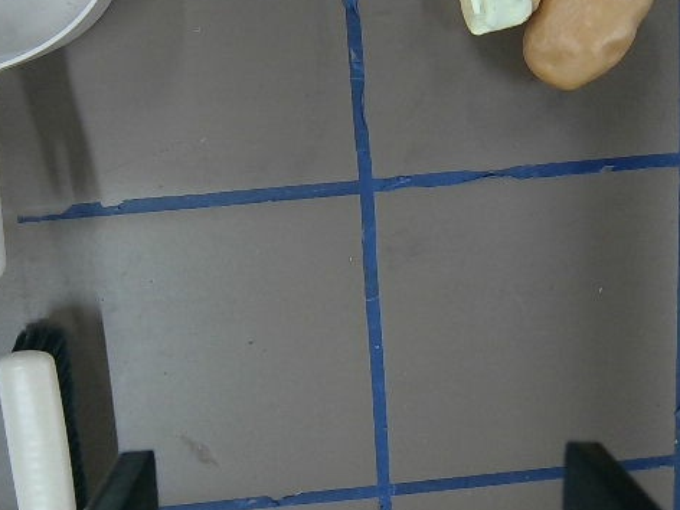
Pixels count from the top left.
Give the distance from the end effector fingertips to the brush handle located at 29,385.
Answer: Looks like 0.343 metres.
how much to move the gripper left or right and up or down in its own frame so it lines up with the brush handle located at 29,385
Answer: Shift 0.194 metres to the left and 0.081 metres down.
